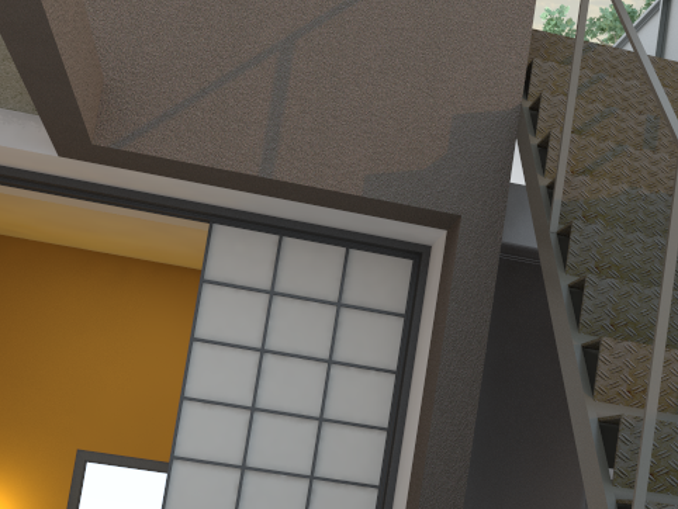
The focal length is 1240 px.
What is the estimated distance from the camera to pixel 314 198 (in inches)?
200

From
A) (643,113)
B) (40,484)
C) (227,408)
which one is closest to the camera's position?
(643,113)

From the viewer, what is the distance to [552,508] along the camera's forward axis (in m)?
5.18

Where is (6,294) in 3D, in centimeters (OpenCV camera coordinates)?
(-208, 27, 813)

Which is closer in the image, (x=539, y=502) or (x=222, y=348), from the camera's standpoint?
(x=539, y=502)

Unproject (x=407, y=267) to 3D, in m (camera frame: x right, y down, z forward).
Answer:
(0.31, 0.06, 5.67)

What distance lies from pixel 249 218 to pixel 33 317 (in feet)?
10.1

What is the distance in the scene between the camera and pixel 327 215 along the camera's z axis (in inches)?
210

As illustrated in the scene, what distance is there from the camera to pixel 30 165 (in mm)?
5359

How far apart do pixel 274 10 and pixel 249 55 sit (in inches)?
8.2

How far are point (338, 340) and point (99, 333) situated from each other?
9.79 ft

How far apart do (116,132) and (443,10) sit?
4.49ft

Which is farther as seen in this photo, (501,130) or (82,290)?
(82,290)

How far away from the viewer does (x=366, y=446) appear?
551 cm

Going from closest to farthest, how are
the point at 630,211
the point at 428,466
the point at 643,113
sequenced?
the point at 630,211 → the point at 428,466 → the point at 643,113

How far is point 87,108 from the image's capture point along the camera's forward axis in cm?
458

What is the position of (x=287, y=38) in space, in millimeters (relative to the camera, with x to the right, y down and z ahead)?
(-189, -827, 4975)

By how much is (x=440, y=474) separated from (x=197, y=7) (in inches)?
79.3

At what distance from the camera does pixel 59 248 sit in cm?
822

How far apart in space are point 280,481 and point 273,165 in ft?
4.75

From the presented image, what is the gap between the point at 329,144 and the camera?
16.2 feet

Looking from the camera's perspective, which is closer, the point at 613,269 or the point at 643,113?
the point at 613,269

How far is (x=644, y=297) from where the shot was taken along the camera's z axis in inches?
145
